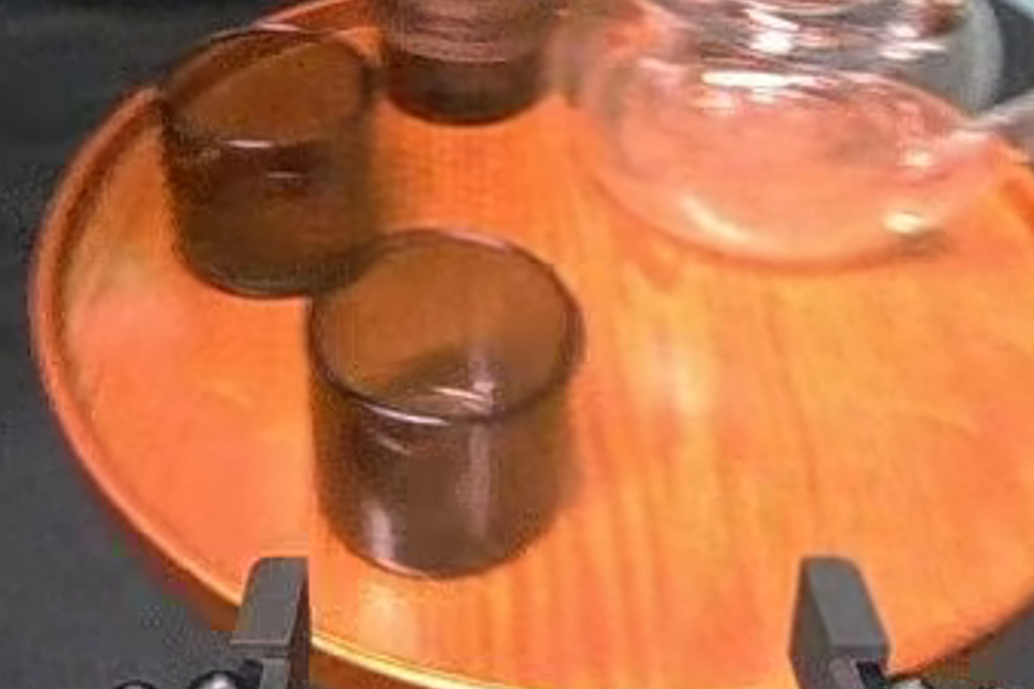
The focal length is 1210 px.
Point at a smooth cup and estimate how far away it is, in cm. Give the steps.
Location: (448, 344)
Edges: (446, 234), (446, 574)
Size in the image = 574 - 234 = 340 px
Real size ≈ 8.4 cm
Depth = focal length * real size / size in the image = 1210 * 8.4 / 340 = 29.9 cm
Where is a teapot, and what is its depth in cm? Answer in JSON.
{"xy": [772, 75], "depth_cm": 36.0}
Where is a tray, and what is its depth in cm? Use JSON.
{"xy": [916, 414], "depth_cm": 34.5}
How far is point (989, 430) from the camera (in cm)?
34.1
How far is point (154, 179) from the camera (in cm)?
41.0
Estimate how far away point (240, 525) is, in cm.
30.3
